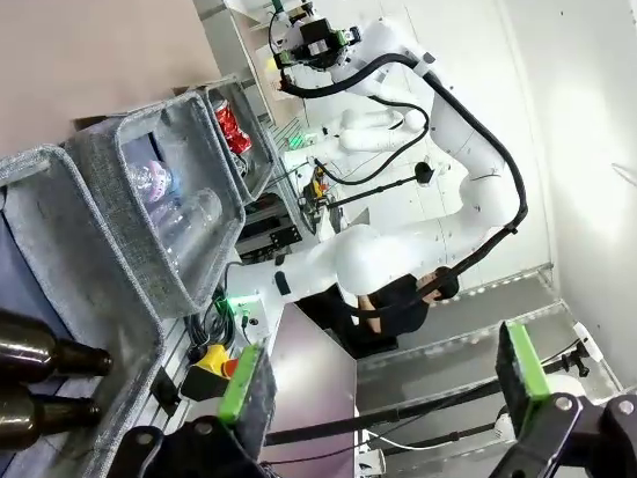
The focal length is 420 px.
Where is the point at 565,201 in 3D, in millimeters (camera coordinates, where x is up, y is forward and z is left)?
(286, 2910, -1954)

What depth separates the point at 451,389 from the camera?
10.410 feet

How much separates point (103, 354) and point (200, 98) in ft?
1.356

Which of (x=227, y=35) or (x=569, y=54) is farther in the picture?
(x=569, y=54)

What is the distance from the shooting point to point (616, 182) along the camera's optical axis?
6.910ft

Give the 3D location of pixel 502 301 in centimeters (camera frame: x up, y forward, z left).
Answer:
(-58.9, 365.1, -172.1)

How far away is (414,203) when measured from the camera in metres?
3.328

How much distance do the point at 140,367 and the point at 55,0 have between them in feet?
1.600

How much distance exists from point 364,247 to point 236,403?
2.711ft

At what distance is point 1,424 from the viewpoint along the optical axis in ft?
0.685

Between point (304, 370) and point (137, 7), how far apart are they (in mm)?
997

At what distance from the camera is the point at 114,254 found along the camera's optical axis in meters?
0.349

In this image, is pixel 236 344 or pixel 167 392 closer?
pixel 167 392

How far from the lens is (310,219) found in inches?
89.20

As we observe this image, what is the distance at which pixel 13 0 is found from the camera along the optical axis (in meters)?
0.342

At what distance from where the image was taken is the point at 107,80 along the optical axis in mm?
526

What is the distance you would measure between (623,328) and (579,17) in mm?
2113

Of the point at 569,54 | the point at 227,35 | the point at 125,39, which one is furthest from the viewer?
the point at 569,54

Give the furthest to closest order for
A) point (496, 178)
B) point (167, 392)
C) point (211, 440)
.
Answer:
point (496, 178) > point (167, 392) > point (211, 440)

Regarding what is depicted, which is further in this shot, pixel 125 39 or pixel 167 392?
pixel 167 392

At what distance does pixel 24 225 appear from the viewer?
1.055 ft

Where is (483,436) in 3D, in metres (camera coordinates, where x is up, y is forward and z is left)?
(-1.479, 2.725, -1.233)

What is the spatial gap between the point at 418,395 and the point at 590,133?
7.863 ft
